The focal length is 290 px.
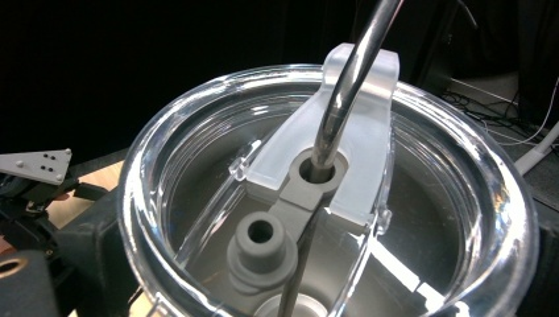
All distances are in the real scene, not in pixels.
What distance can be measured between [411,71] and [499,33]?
2.174 ft

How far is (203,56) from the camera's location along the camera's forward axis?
1.347m

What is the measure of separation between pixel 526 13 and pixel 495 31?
13.8 cm

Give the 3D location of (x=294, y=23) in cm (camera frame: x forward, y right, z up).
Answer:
(160.9, 8.8, 75.9)

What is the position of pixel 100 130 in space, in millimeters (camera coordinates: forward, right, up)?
(1195, -747, 118)

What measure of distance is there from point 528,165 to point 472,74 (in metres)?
0.720

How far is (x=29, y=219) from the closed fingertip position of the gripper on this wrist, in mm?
356

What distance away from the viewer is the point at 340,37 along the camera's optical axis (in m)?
1.670

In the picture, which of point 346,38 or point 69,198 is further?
point 346,38

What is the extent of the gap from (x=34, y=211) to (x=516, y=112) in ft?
7.564

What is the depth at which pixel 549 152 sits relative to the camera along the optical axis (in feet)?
5.095

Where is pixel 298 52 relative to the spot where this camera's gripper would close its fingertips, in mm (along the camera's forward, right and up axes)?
(1644, 111, 656)

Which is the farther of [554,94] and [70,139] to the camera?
[554,94]

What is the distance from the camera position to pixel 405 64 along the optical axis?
4.584 ft

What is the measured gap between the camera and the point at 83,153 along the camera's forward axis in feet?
3.917

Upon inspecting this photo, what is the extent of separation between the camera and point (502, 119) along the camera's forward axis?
176.9 centimetres

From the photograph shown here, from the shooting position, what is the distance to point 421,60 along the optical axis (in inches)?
54.91

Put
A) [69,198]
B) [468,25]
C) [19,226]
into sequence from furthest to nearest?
1. [468,25]
2. [69,198]
3. [19,226]

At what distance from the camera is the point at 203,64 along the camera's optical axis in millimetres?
1369

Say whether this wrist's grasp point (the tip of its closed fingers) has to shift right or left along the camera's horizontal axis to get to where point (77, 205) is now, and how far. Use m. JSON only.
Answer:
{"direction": "left", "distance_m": 0.311}

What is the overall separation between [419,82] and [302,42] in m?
0.714

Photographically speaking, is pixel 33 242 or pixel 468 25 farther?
pixel 468 25

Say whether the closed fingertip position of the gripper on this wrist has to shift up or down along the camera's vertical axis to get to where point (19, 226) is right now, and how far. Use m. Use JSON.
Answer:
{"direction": "down", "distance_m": 0.066}

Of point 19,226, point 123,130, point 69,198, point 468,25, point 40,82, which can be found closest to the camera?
point 19,226

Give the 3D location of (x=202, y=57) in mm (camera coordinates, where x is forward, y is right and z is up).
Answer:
(1346, -361, 473)

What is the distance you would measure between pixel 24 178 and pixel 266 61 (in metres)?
1.463

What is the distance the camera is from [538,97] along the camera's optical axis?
64.28 inches
